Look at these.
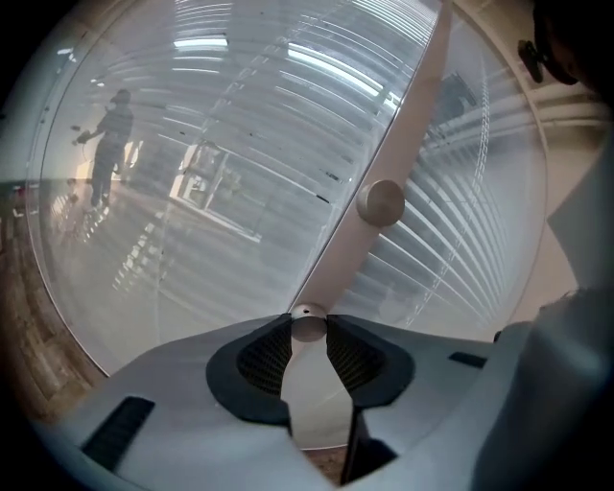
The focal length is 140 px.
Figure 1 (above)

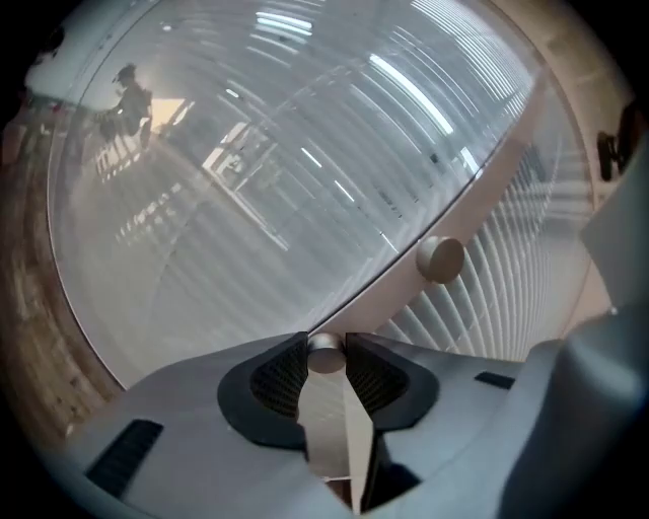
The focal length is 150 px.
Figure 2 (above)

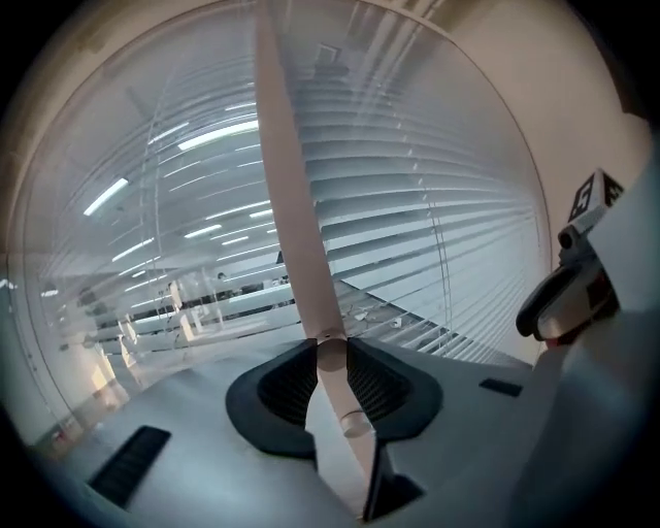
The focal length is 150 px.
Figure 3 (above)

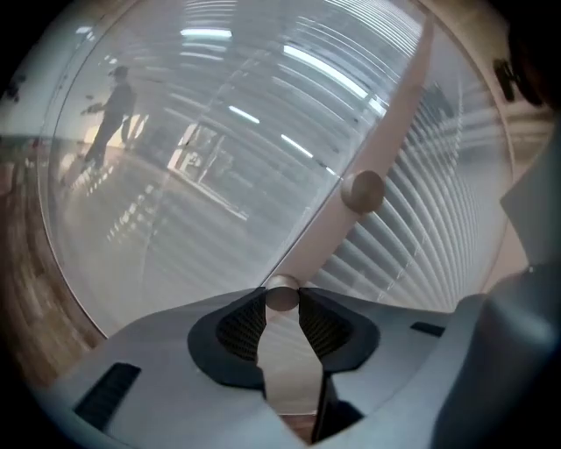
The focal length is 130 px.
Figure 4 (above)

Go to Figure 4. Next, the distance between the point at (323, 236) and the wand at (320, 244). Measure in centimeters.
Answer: 0.7 centimetres.
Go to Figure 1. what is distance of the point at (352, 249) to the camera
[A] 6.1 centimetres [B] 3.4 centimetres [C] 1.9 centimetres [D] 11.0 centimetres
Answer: [D] 11.0 centimetres
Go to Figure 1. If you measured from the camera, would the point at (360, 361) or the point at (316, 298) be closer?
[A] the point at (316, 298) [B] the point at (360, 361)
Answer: [B] the point at (360, 361)
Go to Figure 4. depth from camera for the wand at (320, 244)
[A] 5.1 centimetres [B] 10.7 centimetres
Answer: [B] 10.7 centimetres
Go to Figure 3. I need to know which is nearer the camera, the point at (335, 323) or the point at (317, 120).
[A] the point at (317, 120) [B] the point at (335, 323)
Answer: [B] the point at (335, 323)
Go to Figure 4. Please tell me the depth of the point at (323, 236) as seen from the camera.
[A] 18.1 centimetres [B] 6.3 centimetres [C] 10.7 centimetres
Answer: [C] 10.7 centimetres
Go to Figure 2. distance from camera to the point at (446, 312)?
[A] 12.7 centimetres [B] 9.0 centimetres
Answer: [A] 12.7 centimetres
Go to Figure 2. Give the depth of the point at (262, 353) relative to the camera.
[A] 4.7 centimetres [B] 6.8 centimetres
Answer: [B] 6.8 centimetres
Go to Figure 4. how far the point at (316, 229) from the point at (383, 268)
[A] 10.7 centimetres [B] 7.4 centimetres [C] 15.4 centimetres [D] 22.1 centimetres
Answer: [A] 10.7 centimetres
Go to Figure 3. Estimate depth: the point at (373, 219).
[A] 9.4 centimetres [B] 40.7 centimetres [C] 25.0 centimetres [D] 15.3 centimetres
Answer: [D] 15.3 centimetres
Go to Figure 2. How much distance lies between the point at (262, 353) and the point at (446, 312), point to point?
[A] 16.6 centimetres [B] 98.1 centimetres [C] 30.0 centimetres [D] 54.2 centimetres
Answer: [A] 16.6 centimetres
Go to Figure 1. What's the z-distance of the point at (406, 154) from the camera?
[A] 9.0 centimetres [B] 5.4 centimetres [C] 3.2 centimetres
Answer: [A] 9.0 centimetres
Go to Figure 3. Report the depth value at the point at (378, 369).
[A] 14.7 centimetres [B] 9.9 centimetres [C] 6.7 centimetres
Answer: [C] 6.7 centimetres
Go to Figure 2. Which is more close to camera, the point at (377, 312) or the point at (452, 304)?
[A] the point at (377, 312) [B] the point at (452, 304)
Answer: [A] the point at (377, 312)
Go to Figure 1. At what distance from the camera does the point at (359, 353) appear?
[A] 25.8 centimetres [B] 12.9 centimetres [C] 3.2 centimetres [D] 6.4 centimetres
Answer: [D] 6.4 centimetres
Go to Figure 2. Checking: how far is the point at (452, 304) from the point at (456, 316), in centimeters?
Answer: 1.9 centimetres.
